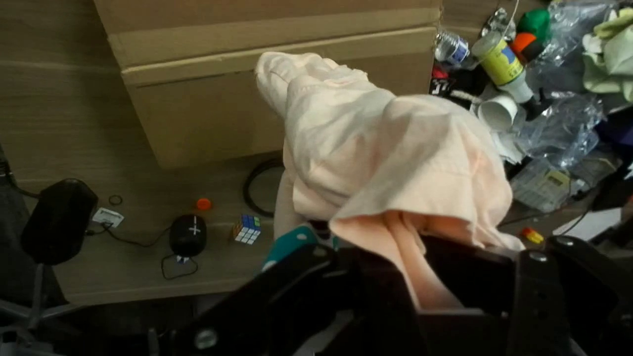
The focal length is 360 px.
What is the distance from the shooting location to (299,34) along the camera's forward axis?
1.675 feet

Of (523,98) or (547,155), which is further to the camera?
(547,155)

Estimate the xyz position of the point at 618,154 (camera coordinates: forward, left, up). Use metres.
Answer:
(1.053, -0.873, 0.074)

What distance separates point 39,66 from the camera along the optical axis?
27.65 inches

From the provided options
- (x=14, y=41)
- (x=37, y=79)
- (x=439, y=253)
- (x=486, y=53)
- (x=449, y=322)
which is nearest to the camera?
(x=449, y=322)

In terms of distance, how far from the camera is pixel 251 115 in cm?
57.2

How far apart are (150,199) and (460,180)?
0.971 metres

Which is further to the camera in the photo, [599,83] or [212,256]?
[212,256]

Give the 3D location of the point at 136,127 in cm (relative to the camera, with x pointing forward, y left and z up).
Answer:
(82.4, 41.1, 11.8)

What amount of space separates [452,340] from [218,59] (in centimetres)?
49.8

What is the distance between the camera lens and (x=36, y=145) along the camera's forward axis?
798mm

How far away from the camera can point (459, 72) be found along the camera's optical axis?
892 mm

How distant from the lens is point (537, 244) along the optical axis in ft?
4.590

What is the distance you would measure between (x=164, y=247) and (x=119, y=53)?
73.0cm

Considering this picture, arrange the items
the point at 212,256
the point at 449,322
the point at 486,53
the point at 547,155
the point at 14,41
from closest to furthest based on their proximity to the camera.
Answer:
the point at 449,322
the point at 14,41
the point at 486,53
the point at 547,155
the point at 212,256

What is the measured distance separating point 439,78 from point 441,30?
0.111 metres

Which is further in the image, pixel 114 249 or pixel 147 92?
pixel 114 249

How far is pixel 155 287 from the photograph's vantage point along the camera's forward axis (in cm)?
117.3

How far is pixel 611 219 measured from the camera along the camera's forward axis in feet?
4.523

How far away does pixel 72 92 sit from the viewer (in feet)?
2.443

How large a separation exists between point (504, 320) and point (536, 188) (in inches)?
47.47

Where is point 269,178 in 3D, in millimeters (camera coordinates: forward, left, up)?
(1001, 134, 4)

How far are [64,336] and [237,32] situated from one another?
8.070 feet
